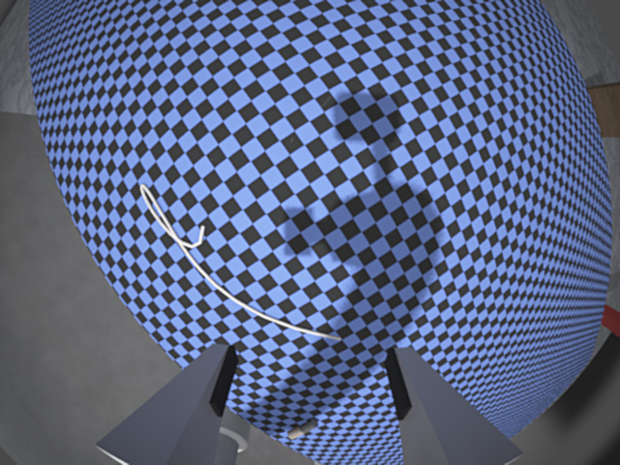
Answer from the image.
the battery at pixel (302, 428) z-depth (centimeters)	25.2
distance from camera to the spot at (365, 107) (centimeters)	18.0
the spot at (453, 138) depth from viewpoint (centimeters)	18.6
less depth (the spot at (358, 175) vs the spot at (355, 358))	spot at (358, 175)
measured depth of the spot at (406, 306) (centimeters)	22.3
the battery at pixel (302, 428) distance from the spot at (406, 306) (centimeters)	21.9
